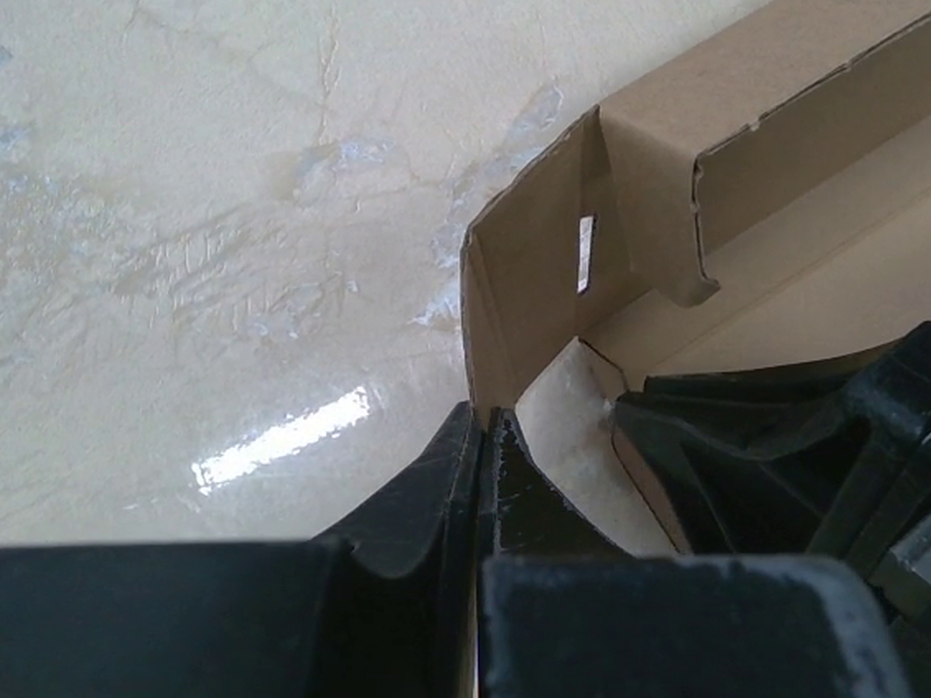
Is the gap between the fingertips and the thin cardboard located at [801, 190] smaller than 11 centimetres?
=> No.
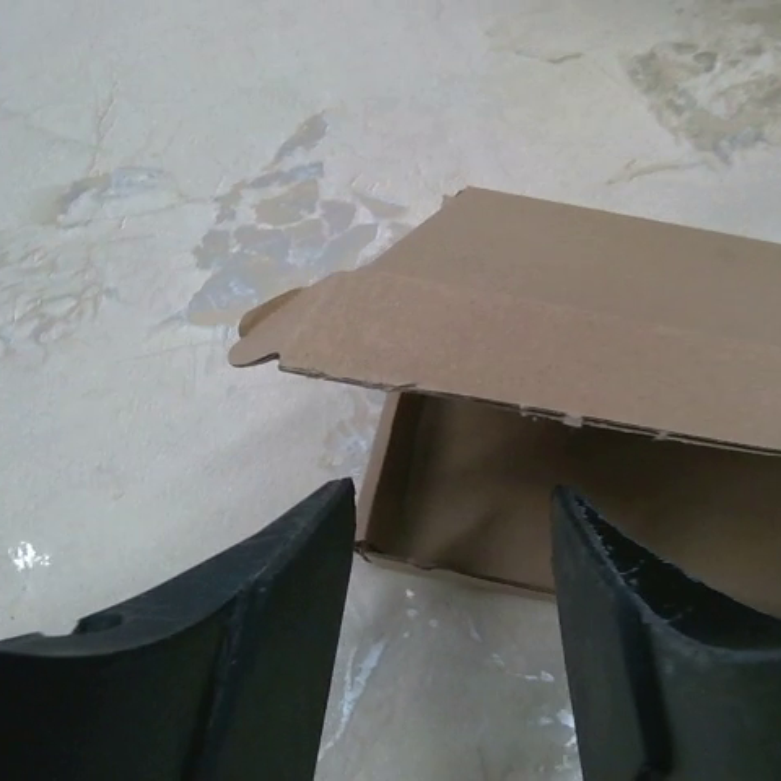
Is the gap between the fingertips and the box located at [775, 410] smaller than 3.9 centimetres?
=> No.
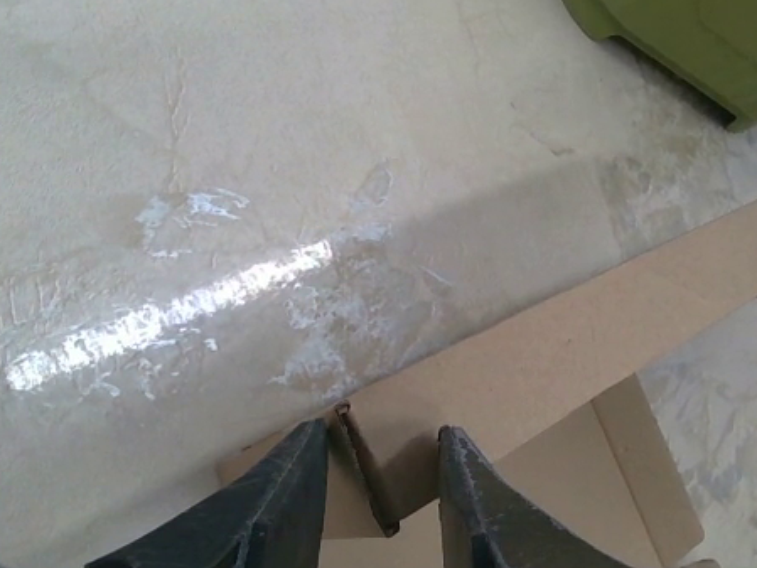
Is the gap between the fingertips and the box located at [543, 386] smaller than 10 centimetres?
=> Yes.
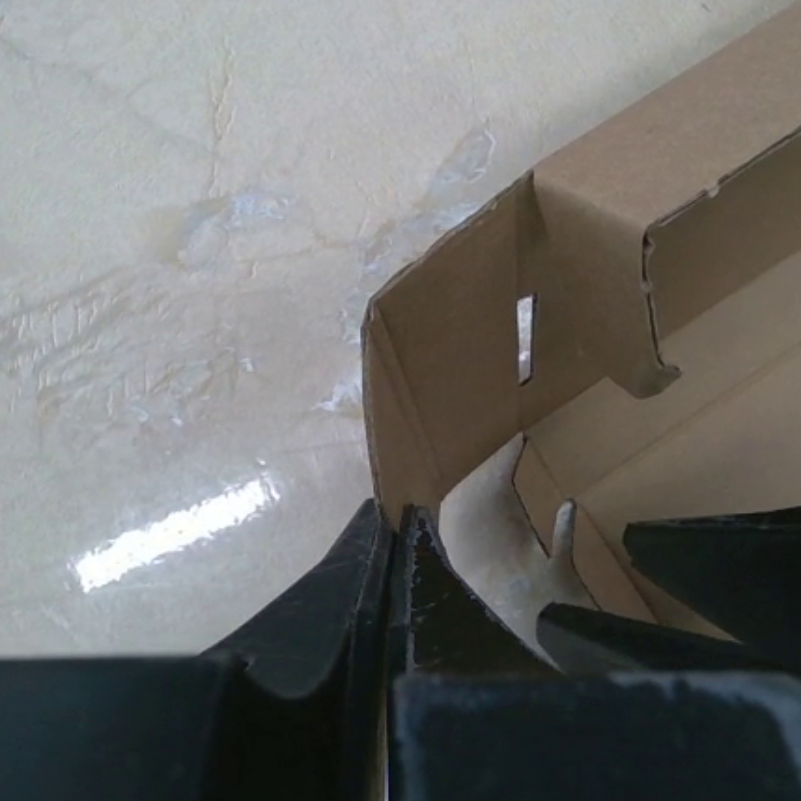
Is the gap between the fingertips and the box located at [764, 271] smaller than 10 centimetres?
=> No.
